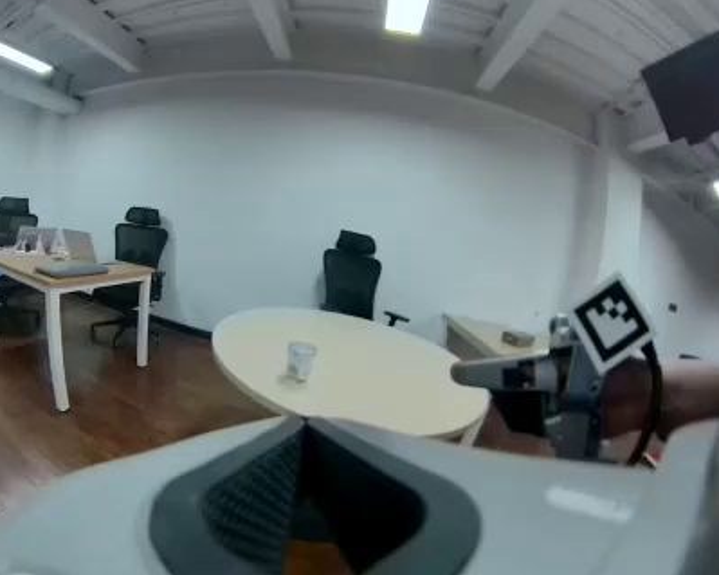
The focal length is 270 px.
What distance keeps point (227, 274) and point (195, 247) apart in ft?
1.252

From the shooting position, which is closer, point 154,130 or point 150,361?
point 150,361

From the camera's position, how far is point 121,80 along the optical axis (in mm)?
1560

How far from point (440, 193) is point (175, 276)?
2313 mm

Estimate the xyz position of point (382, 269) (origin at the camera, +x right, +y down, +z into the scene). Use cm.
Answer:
(18.1, -13.8, 212.2)

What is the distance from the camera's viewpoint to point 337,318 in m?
1.309

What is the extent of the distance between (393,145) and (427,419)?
1956mm

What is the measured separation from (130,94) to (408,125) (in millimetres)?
2652

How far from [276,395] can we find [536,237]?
2406mm

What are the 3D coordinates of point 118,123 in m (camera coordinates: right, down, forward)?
(-2.262, -1.679, 1.722)

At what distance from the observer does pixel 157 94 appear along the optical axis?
1.730 meters

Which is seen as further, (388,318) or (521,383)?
(388,318)

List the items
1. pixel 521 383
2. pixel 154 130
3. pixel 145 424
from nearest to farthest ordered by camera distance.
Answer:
pixel 521 383 → pixel 145 424 → pixel 154 130

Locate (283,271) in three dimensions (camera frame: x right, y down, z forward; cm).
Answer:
(-58.9, -13.0, 206.8)

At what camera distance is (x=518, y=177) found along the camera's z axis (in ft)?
6.849

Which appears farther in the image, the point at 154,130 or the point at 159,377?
the point at 154,130

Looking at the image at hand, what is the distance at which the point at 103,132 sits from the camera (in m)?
1.714

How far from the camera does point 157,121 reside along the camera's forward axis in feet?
5.824

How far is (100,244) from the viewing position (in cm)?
188.8

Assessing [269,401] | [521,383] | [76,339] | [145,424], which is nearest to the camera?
[521,383]

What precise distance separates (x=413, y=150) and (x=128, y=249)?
8.117ft

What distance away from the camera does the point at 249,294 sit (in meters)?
2.076

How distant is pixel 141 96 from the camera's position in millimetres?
1710
